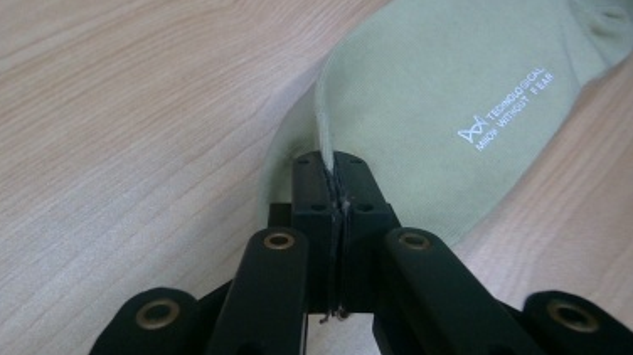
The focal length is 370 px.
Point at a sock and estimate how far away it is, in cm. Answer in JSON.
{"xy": [441, 96], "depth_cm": 14.5}
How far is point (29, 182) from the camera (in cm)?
13.5
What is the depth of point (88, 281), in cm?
12.5
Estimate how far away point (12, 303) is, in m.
0.12
